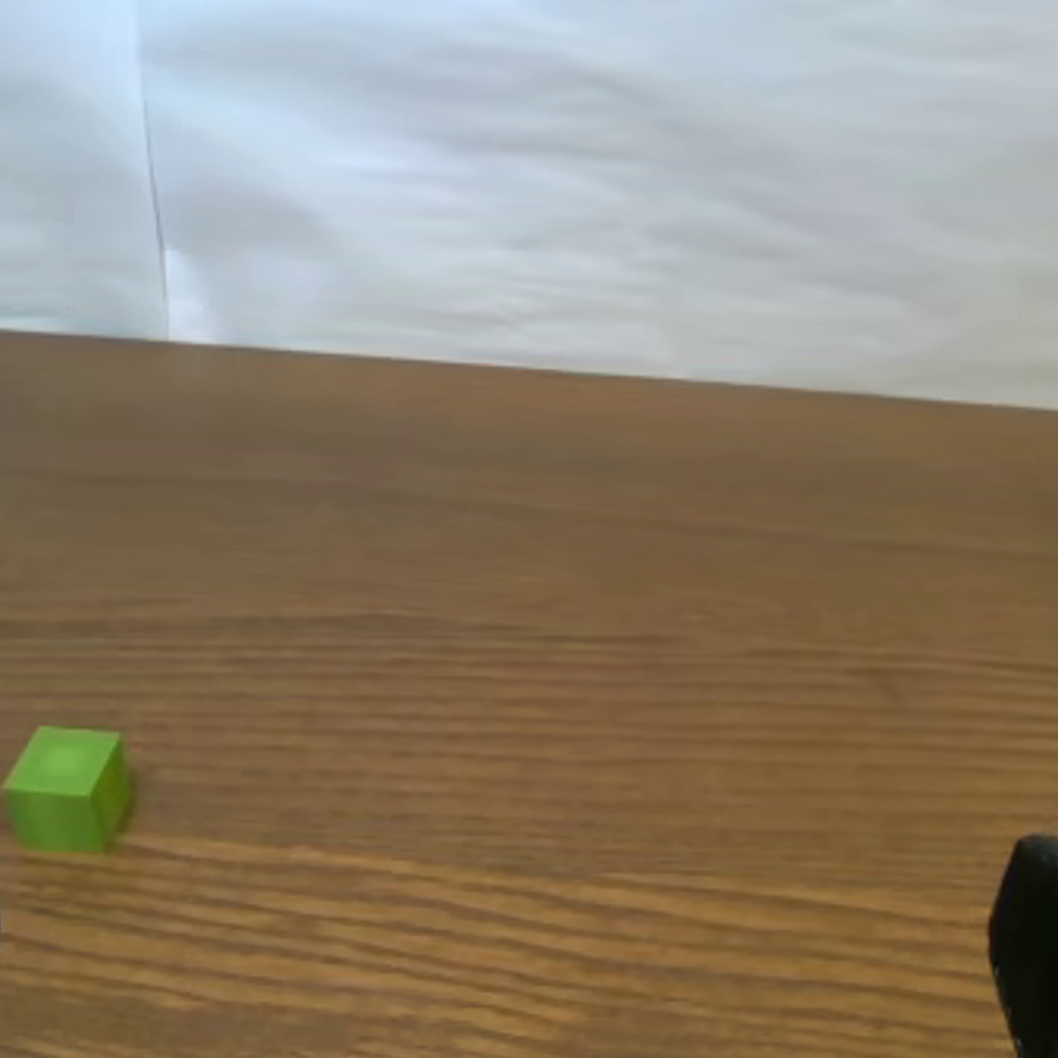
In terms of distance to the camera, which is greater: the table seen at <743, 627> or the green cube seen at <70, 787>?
I'd go with the table.
